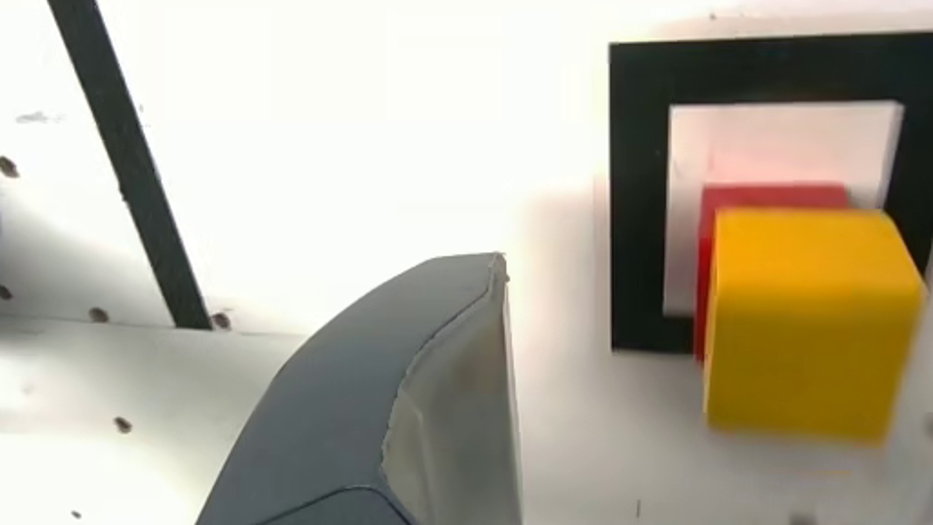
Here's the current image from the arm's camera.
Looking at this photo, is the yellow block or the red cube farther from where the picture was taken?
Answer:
red cube
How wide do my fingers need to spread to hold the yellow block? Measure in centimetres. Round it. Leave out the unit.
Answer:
4
